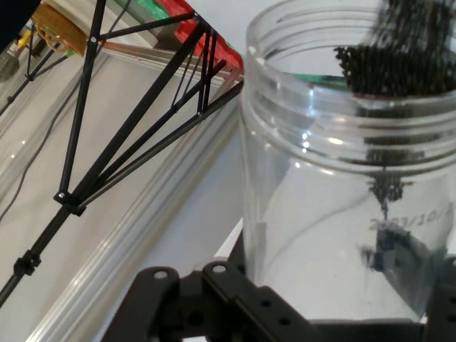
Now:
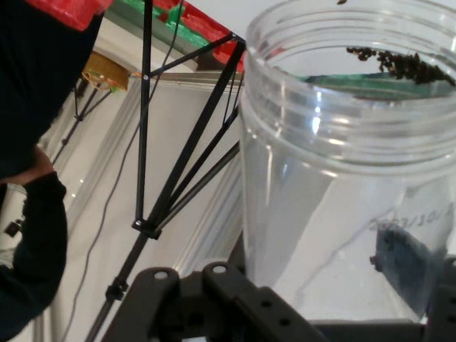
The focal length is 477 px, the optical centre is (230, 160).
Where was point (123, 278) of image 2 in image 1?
[37, 252]
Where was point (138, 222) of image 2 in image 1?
[61, 195]
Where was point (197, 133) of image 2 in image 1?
[141, 110]
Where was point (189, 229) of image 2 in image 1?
[122, 210]
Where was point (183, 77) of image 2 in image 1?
[144, 52]
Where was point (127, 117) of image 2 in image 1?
hidden
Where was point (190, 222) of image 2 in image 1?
[124, 203]
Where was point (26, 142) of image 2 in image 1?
out of view
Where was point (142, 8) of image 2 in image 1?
out of view
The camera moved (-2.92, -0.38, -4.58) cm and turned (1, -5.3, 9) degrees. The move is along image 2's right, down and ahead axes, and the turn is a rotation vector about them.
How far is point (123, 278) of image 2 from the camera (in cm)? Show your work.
Same point in image 1: (37, 252)
Lens distortion: small
With the camera's turn undone = (37, 252) rotated by (-1, 5.3, -9) degrees = (103, 283)
Shift in x = 103 - 123 = -20 px
Pixels from centre = 103 - 230 = -127 px
Depth = (focal length * move right - pixels from centre * move ahead) / shift = (477 * (-2.92) - (-127) * (-4.58)) / (-20) = (-1392.84 - 581.66) / (-20) = -1974.5 / (-20) = 98.7 cm
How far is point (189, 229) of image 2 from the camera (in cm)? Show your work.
Same point in image 1: (122, 210)
Lens distortion: small
With the camera's turn undone = (122, 210) rotated by (-1, 5.3, -9) degrees = (177, 230)
Shift in x = 177 - 189 = -12 px
Pixels from centre = 177 - 230 = -53 px
Depth = (focal length * move right - pixels from centre * move ahead) / shift = (477 * (-2.92) - (-53) * (-4.58)) / (-12) = (-1392.84 - 242.74) / (-12) = -1635.58 / (-12) = 136.3 cm
